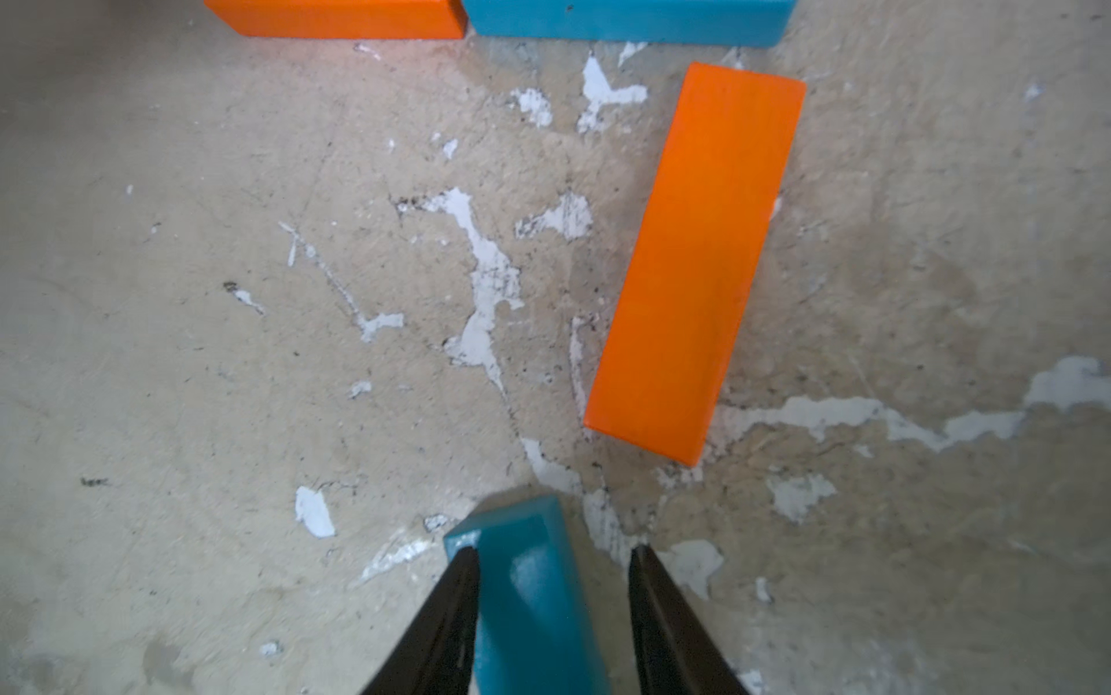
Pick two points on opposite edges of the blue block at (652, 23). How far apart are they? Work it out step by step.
Real size ≈ 8.8 cm
Edge pixels: (471, 23), (786, 23)
Size in pixels = 786 - 471 = 315 px
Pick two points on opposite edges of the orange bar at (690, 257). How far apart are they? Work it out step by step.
Real size ≈ 2.8 cm
Edge pixels: (637, 241), (753, 276)
Size in pixels = √((753 - 637)² + (276 - 241)²) = 121 px
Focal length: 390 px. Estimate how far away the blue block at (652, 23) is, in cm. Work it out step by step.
Distance from the camera = focal length × real size / size in pixels = 390 × 8.8 / 315 = 10.9 cm
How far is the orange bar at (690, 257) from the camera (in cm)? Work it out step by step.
Distance from the camera = focal length × real size / size in pixels = 390 × 2.8 / 121 = 9.0 cm
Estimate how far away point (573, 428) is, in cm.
11.2
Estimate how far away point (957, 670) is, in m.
0.091
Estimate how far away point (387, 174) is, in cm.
12.8
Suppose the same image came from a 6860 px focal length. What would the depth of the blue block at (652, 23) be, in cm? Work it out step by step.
Distance from the camera = focal length × real size / size in pixels = 6860 × 8.8 / 315 = 191.6 cm
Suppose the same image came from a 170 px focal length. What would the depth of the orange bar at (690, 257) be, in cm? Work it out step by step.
Distance from the camera = focal length × real size / size in pixels = 170 × 2.8 / 121 = 3.9 cm
